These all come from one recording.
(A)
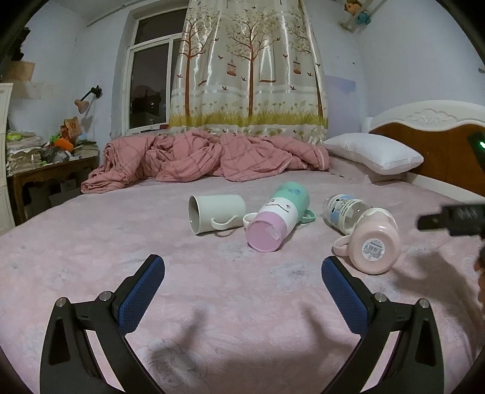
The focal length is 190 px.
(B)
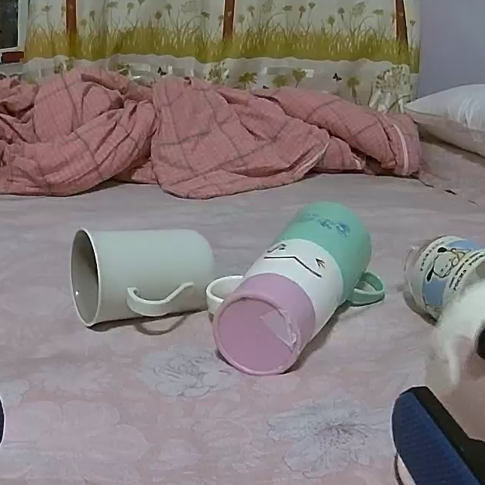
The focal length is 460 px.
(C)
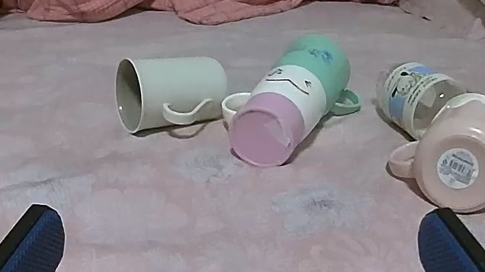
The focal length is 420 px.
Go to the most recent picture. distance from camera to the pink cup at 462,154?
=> 293 mm.
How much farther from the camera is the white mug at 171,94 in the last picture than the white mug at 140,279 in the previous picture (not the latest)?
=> 73 mm.
